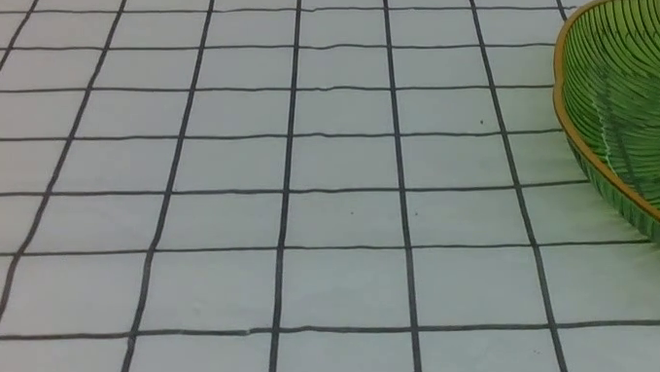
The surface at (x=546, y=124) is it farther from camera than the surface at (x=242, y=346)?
Yes

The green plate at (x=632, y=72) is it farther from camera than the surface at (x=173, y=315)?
Yes

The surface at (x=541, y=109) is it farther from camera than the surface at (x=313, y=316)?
Yes

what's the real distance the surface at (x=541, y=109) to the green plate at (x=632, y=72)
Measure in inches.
1.8 inches

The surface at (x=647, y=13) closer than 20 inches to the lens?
Yes

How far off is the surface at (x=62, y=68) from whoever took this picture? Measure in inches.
17.3 inches

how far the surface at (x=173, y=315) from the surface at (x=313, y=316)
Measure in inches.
1.9 inches

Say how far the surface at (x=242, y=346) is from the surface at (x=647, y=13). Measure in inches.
10.0 inches

